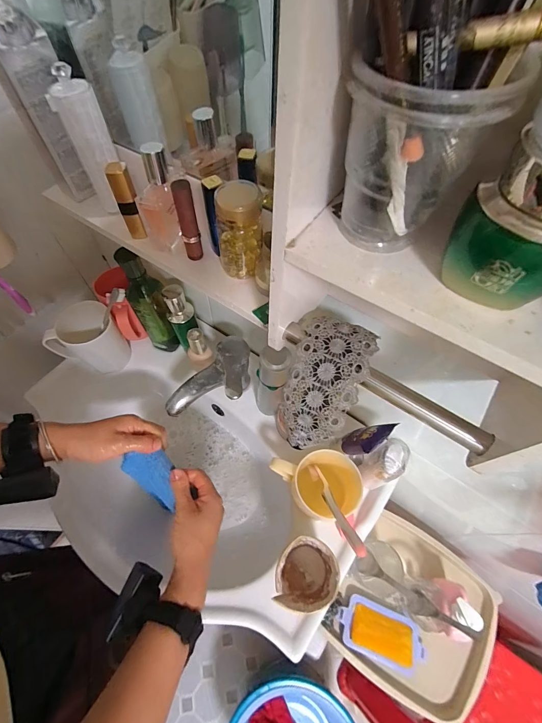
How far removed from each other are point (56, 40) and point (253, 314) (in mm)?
347

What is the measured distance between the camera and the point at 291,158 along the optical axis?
153 millimetres

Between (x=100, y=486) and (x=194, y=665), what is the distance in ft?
2.932

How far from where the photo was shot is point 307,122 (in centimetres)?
14.5

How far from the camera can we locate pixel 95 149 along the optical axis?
32.9 centimetres

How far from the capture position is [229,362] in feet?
1.424

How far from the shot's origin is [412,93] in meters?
0.122

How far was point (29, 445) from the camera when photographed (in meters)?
0.350

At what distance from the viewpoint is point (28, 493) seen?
0.340 m

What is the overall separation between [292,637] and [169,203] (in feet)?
1.766

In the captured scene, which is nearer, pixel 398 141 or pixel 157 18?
pixel 398 141

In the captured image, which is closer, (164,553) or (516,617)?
(164,553)

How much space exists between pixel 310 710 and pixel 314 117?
124.2 cm

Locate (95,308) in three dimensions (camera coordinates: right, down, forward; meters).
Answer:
(-0.308, -0.090, 0.520)

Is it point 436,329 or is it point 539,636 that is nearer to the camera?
point 436,329

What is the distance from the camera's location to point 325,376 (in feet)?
0.877

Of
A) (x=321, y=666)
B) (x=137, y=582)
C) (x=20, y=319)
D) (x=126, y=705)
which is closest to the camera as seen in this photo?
(x=126, y=705)

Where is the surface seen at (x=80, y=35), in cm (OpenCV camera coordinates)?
(-20.0, -33.7, 31.4)

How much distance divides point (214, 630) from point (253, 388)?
0.944 metres

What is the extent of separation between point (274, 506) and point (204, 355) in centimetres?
28.4

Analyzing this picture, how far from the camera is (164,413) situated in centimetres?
60.5

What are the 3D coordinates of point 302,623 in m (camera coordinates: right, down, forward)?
(0.037, 0.338, 0.406)

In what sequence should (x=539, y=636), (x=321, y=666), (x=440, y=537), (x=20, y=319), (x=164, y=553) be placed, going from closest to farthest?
(x=164, y=553) → (x=20, y=319) → (x=440, y=537) → (x=539, y=636) → (x=321, y=666)
